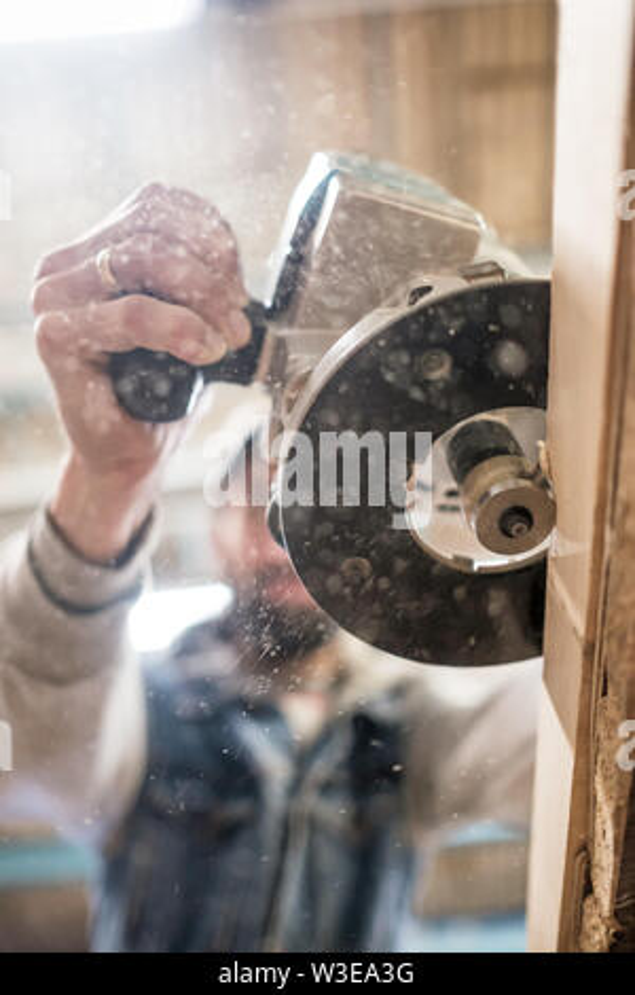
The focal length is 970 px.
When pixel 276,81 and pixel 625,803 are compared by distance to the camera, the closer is pixel 625,803.
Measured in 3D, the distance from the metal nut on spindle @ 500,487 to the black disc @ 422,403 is 2.2 inches.
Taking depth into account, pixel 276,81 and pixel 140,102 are 3.6 inches apart.
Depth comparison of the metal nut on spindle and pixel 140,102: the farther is pixel 140,102.
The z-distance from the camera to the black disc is 18.0 inches.
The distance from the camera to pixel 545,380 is 18.2 inches.
